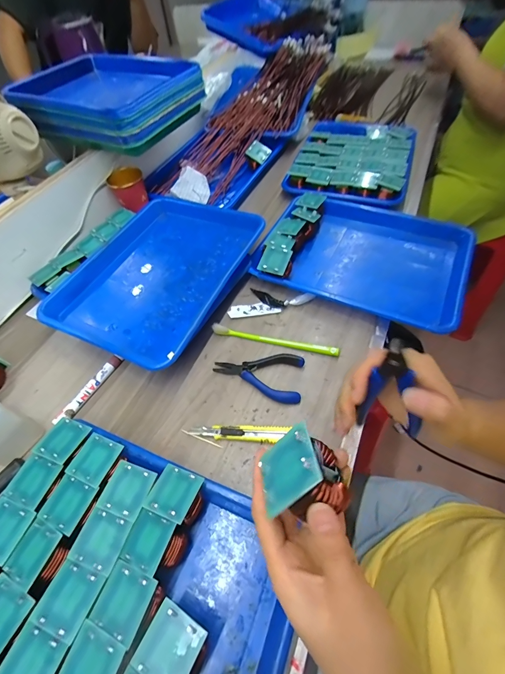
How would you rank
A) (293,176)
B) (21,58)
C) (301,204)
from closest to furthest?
(301,204) → (293,176) → (21,58)

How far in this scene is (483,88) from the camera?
3.646 ft

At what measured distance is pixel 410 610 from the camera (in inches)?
11.60

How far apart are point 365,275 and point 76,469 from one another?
496 millimetres

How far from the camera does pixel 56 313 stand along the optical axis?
47.6cm

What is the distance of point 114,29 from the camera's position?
1.430 m

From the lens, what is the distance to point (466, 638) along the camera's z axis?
216mm

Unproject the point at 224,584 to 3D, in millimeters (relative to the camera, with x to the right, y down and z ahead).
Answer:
(-27, 244, 308)

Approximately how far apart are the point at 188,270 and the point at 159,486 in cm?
34.3

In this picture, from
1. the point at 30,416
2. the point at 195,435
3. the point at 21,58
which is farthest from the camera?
the point at 21,58

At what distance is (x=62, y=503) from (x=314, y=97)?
1257 millimetres

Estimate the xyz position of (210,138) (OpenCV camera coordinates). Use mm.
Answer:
(-112, -533, 818)

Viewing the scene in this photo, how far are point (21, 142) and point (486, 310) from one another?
1567 mm

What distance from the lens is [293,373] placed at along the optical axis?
436 millimetres

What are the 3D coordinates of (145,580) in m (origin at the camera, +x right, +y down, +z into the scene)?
(-0.094, 0.213, 0.273)

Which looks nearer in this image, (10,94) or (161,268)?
(161,268)

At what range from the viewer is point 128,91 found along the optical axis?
0.647m

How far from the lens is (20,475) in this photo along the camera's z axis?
336 millimetres

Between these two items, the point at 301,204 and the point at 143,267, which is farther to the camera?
the point at 301,204

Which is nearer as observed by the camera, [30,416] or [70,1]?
[30,416]

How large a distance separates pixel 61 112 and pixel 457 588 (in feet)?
2.834

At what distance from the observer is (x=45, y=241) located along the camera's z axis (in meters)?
0.551

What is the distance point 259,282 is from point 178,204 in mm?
251
